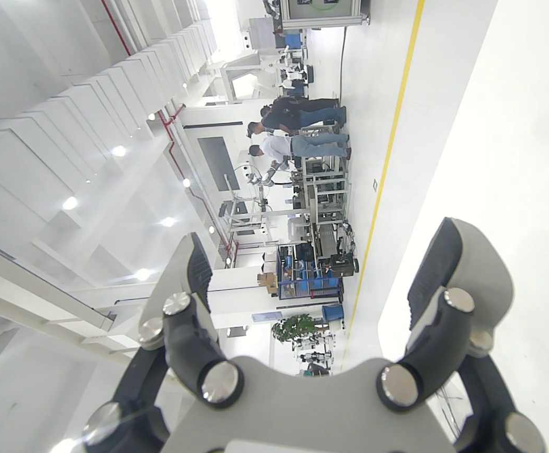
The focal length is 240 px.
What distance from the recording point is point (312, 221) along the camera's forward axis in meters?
4.507

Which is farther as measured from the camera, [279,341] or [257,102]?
[279,341]

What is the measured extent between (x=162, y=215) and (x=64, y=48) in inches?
116.90

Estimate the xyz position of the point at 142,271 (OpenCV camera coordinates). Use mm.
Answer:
(-2593, 893, 5283)

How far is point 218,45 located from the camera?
5274 millimetres

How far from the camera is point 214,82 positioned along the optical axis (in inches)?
233.76

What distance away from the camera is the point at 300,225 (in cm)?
479.1

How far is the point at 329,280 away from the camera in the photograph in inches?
218.27

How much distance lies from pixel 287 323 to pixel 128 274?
3643 mm

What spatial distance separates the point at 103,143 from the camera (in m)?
3.360

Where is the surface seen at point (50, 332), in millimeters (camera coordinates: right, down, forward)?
(-3402, 1643, 4357)

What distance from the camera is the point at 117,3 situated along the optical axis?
3.772 meters

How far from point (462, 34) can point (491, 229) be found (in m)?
1.498

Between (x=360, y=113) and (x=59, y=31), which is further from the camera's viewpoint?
(x=59, y=31)

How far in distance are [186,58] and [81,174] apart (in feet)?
9.404

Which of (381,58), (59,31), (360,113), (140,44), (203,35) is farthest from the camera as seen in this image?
(203,35)

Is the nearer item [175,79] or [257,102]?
[175,79]

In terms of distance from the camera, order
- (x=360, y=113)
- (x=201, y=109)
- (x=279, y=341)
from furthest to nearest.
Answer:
(x=279, y=341)
(x=201, y=109)
(x=360, y=113)

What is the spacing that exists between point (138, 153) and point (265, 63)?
9.553 ft

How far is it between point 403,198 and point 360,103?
1.702m

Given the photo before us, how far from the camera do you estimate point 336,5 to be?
7.384 feet

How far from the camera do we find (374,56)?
226.4 cm

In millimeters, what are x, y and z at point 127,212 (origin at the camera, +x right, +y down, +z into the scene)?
(-2611, -271, 4793)
